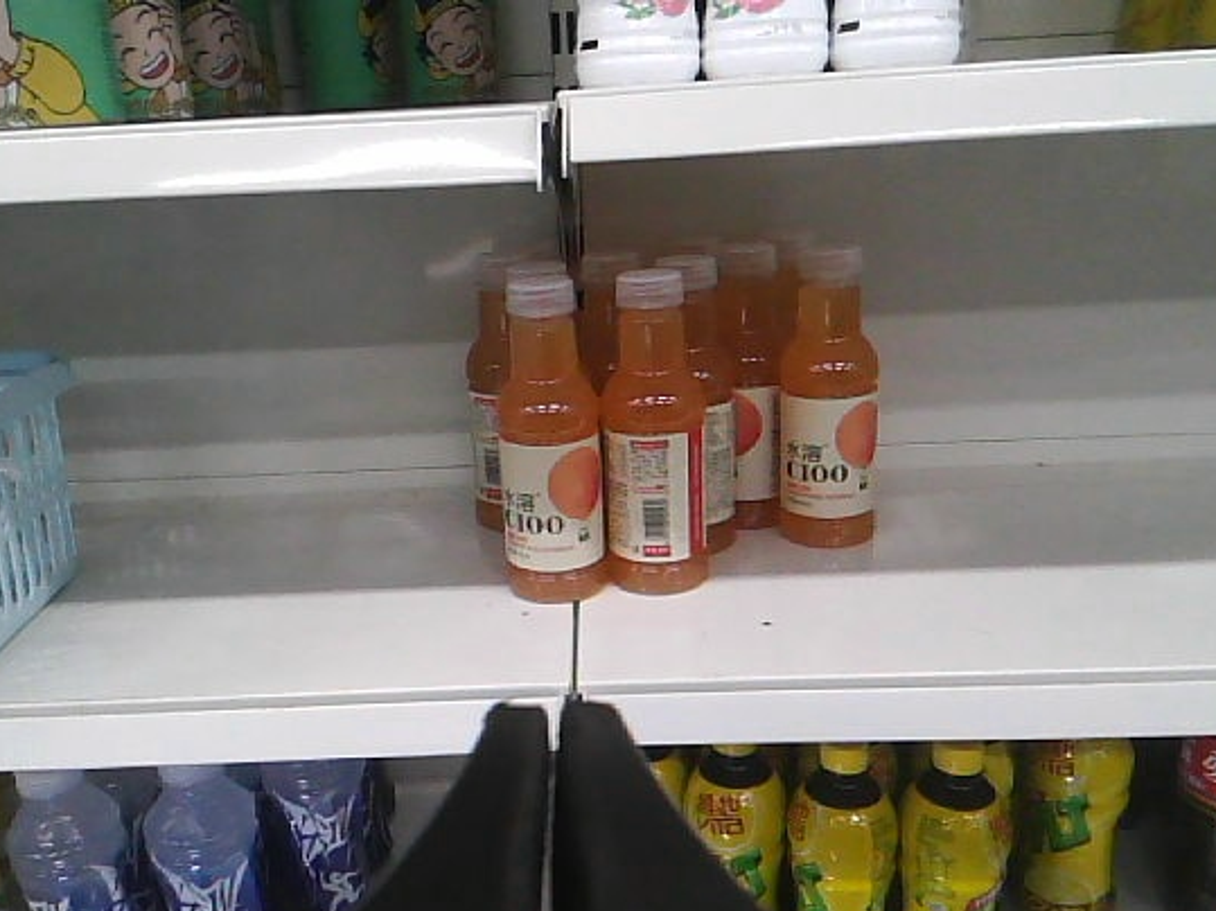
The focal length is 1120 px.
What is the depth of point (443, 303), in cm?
86.9
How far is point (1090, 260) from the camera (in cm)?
84.0
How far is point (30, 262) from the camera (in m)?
0.869
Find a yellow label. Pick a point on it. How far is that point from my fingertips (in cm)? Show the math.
Where the fingertips would meet: at (551, 785), depth: about 12.0 cm
Yellow label: at (842, 846), depth: about 68.8 cm
Ahead = object depth - fingertip depth = 68.8 - 12.0 = 56.8 cm
Right of the fingertips: about 17.9 cm
Down from the fingertips: about 17.9 cm
Straight-line distance = sqrt(ahead^2 + right^2 + down^2) = sqrt(56.8^2 + 17.9^2 + 17.9^2) = 62.2 cm
